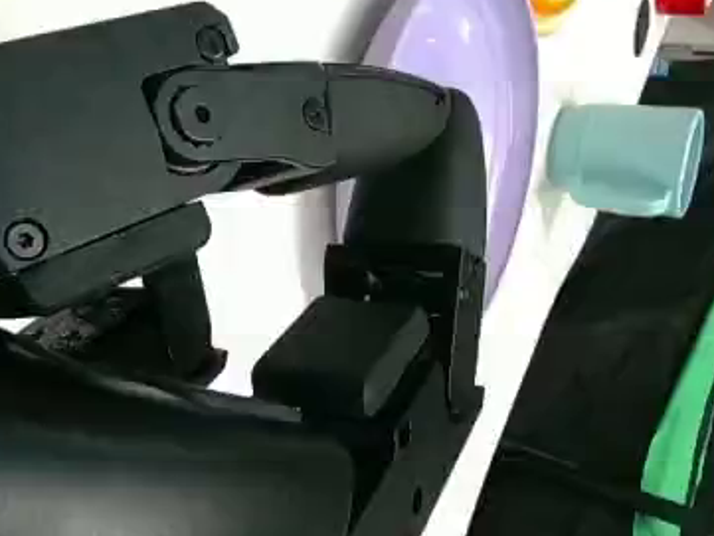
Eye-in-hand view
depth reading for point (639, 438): 886 mm
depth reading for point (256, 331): 288 mm
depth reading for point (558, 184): 565 mm
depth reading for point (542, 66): 517 mm
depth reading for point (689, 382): 932 mm
